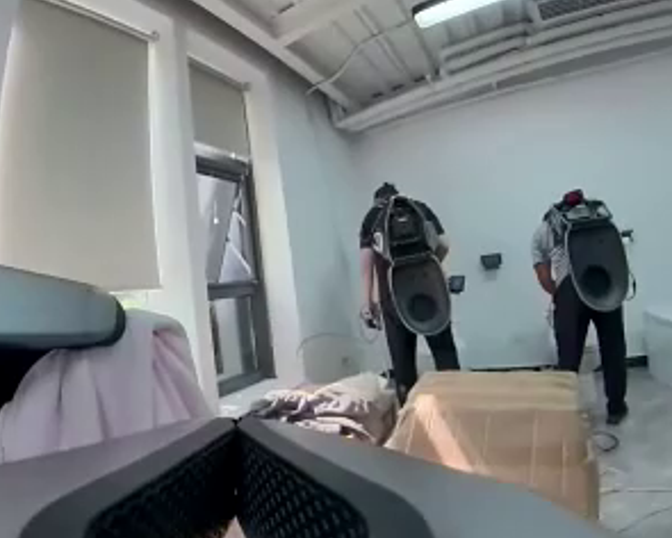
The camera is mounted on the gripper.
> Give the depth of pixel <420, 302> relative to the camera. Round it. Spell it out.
two hundred one centimetres
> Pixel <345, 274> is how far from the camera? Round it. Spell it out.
two hundred eighty-seven centimetres
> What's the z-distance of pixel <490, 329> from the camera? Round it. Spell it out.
three hundred four centimetres
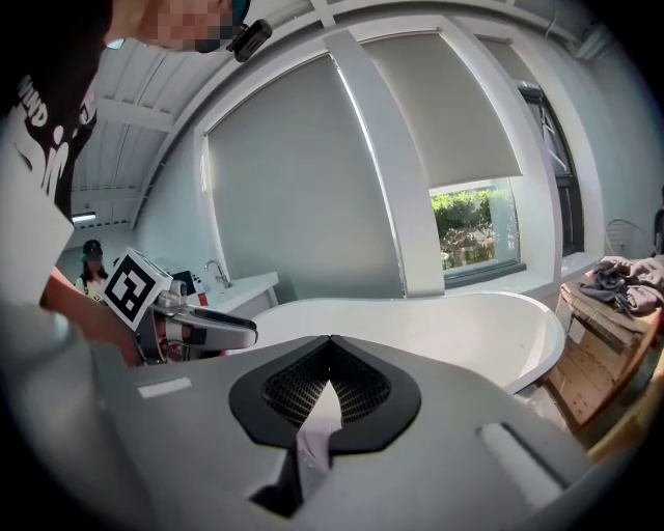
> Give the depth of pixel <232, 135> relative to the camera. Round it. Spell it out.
one hundred twelve centimetres
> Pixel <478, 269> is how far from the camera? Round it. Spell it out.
ninety-three centimetres
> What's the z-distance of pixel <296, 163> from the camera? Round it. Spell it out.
one hundred one centimetres
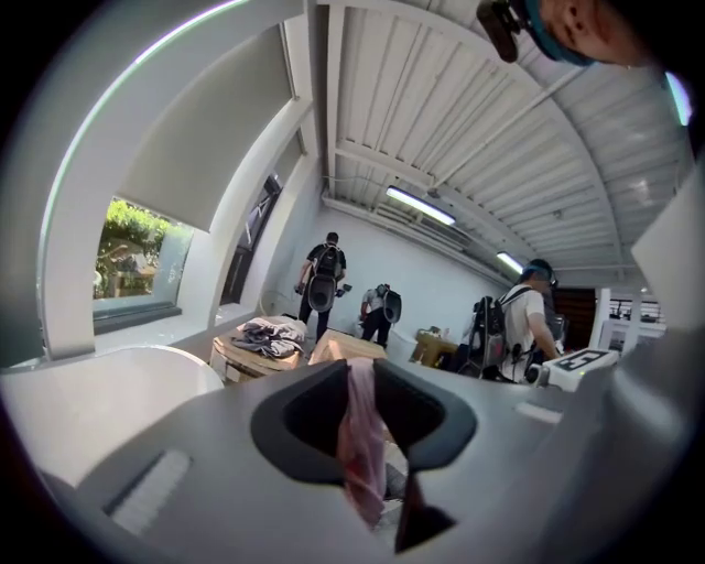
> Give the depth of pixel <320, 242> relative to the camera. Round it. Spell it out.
three hundred thirty-two centimetres
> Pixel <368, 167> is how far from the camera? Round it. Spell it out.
two hundred twenty-four centimetres
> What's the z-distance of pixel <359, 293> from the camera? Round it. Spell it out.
three hundred forty-four centimetres
